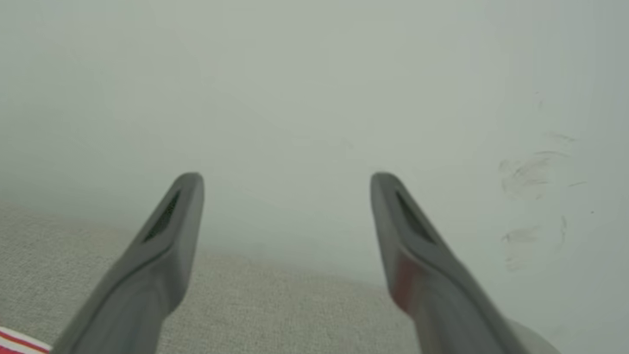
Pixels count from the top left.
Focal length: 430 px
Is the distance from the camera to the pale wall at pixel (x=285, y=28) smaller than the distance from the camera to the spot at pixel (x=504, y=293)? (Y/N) Y.
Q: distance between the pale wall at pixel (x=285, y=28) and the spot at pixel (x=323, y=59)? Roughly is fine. Approximately 60 millimeters.
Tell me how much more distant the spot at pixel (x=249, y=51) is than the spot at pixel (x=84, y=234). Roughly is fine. Approximately 116 millimeters.
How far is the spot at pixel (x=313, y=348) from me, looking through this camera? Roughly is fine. Approximately 337 millimeters.
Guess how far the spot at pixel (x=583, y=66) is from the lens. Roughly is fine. Approximately 522 millimeters.
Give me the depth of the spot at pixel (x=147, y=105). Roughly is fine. Approximately 551 millimeters.
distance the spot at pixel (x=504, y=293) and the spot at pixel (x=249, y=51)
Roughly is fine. Approximately 500 millimeters.
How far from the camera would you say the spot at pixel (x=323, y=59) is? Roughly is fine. Approximately 526 millimeters.
